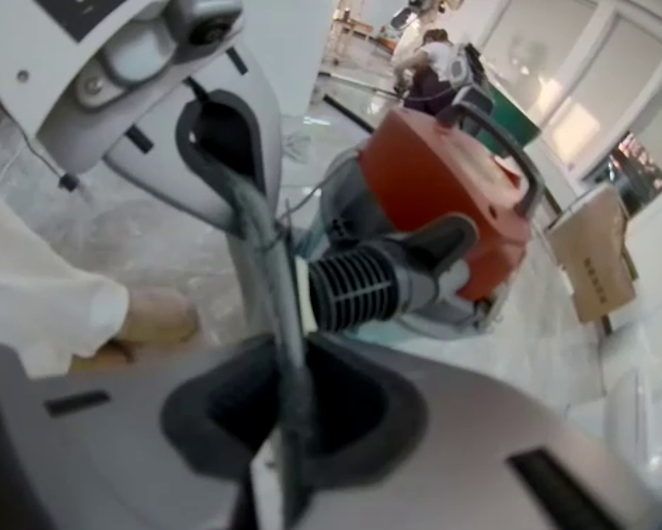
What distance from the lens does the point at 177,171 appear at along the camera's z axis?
0.074m

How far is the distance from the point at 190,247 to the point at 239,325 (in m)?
0.237

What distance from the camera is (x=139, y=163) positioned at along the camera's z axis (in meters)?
0.059

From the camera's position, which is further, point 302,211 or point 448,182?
point 302,211

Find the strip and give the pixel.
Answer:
(265, 299)

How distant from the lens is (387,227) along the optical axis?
0.176 meters

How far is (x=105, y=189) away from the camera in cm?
40.6

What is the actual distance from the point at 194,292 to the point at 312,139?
0.767 metres

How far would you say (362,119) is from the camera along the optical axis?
3.237 feet

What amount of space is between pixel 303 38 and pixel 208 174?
0.970 meters

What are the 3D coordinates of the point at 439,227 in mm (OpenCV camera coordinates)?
(65, -20, 119)

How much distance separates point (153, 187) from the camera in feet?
0.227

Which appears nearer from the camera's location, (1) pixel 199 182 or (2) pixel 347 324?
(1) pixel 199 182

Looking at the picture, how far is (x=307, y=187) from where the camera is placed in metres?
0.683

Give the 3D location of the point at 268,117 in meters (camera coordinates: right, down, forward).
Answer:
(-0.034, -0.084, 0.097)

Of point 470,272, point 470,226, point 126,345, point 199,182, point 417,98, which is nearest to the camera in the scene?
point 199,182

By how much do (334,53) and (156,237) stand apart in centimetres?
275.3

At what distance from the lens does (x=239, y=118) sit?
88mm

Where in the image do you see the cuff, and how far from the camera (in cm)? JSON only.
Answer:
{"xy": [363, 285], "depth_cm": 12.4}
